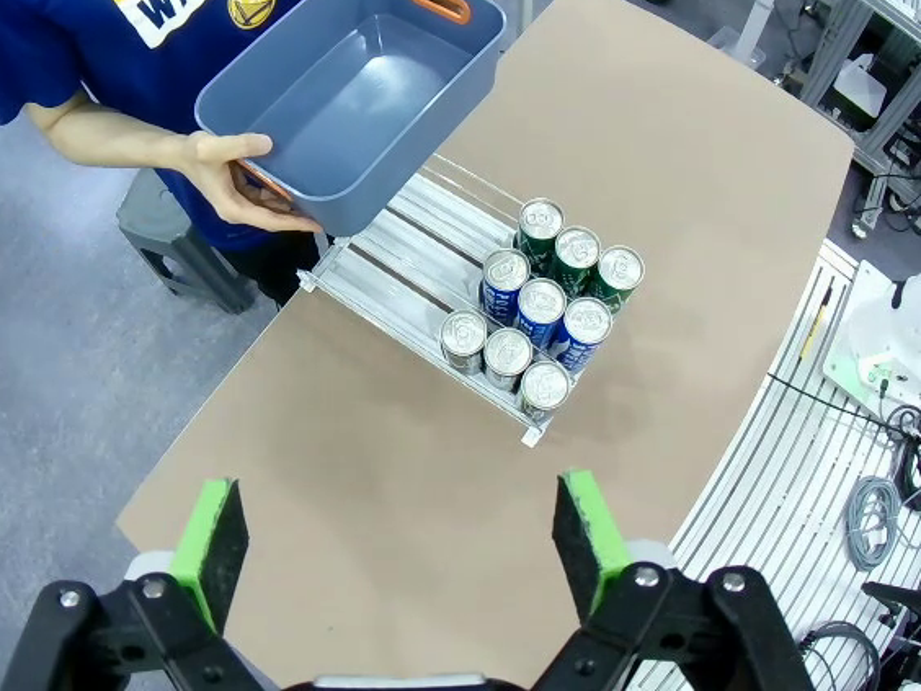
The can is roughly 5cm across.
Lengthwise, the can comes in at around 7cm.
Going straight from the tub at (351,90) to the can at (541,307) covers 31cm.
